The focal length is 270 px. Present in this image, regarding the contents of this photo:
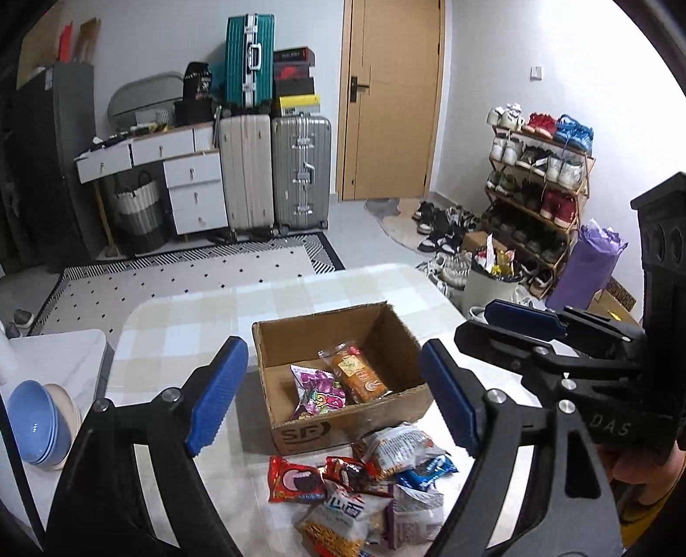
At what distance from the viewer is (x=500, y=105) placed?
1.471 metres

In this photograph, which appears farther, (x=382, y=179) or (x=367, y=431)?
(x=382, y=179)

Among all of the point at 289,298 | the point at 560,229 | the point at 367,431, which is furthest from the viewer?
the point at 560,229

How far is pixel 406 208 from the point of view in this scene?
7.325 feet

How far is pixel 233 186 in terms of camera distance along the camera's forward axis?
4.834ft

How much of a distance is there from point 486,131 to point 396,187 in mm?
1009

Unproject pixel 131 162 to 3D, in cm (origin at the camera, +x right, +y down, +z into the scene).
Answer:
(-123.0, -66.1, 109.8)

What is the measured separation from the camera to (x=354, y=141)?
2.038 metres

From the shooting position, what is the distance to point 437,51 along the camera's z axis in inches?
68.02

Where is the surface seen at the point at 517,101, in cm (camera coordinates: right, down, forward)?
(126.1, -124.6, 130.9)

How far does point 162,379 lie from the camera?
0.342 metres

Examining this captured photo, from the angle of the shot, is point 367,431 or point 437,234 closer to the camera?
point 367,431

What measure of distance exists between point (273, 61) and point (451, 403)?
1.900 m

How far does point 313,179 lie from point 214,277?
84.5 cm

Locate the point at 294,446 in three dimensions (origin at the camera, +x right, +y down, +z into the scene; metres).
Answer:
(-0.057, 0.201, 0.274)

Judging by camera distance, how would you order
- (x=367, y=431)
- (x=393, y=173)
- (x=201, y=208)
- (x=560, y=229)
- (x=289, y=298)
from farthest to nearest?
(x=393, y=173) → (x=201, y=208) → (x=560, y=229) → (x=289, y=298) → (x=367, y=431)

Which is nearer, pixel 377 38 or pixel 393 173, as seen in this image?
pixel 377 38

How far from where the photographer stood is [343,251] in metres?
1.603

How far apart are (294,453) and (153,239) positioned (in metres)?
1.729

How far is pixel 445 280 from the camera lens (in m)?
1.289

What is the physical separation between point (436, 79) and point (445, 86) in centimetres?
10.5

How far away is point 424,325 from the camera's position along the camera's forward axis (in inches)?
18.71

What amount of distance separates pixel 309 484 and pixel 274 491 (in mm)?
44
